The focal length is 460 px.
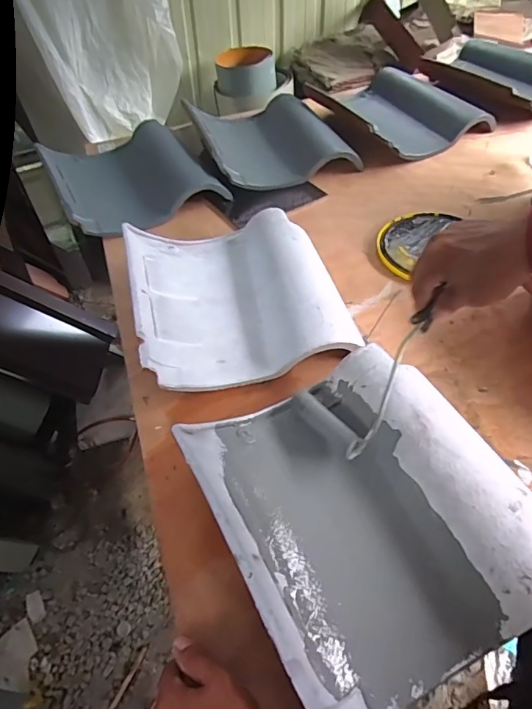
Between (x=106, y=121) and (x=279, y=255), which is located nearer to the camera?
(x=279, y=255)

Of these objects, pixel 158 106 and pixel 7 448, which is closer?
pixel 7 448

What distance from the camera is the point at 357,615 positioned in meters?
0.43

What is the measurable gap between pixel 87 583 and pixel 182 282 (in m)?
0.95

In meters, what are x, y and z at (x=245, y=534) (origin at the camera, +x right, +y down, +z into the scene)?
(-0.019, 0.173, 0.441)

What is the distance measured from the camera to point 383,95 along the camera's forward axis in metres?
1.14

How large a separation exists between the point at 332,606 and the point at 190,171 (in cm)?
80.3

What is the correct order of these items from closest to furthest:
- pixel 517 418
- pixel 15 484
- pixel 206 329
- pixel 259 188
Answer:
pixel 517 418
pixel 206 329
pixel 259 188
pixel 15 484

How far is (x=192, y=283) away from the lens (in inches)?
28.75

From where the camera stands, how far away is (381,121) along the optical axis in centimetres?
106.2

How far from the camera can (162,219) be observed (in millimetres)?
884

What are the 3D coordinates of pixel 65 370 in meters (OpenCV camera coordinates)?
(-0.673, 0.053, 1.549)

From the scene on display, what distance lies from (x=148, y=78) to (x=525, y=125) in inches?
53.47

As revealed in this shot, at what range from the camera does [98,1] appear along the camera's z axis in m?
1.53

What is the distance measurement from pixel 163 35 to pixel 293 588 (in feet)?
6.17

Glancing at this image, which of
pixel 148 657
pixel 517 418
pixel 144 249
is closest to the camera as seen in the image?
pixel 517 418

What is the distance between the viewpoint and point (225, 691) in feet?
1.28

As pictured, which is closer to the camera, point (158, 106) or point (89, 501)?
point (89, 501)

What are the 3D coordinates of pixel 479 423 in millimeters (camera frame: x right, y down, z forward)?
(268, 87, 579)

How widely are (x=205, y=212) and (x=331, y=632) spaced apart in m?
0.74

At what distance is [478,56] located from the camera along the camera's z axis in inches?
47.65

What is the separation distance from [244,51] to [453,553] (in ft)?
6.37

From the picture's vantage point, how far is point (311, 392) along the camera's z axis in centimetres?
58.3
